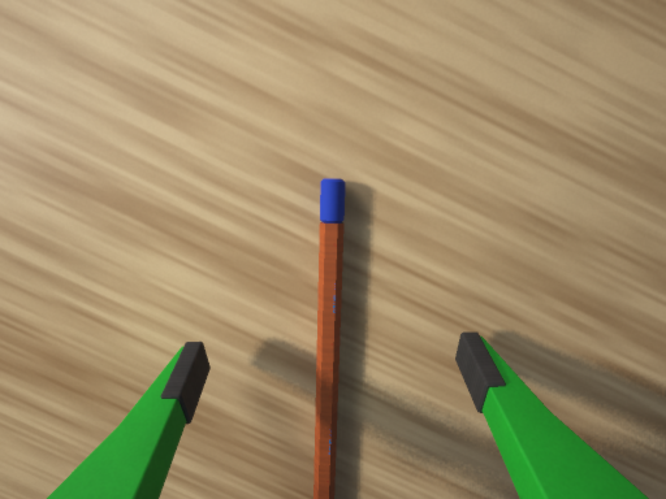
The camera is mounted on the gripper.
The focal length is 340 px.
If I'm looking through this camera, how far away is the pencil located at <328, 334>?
11.9 cm

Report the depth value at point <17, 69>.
11.5 cm

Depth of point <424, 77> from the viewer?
11.0 cm

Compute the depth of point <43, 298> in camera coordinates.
12.9 cm

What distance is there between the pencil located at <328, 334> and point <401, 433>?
5.2 cm

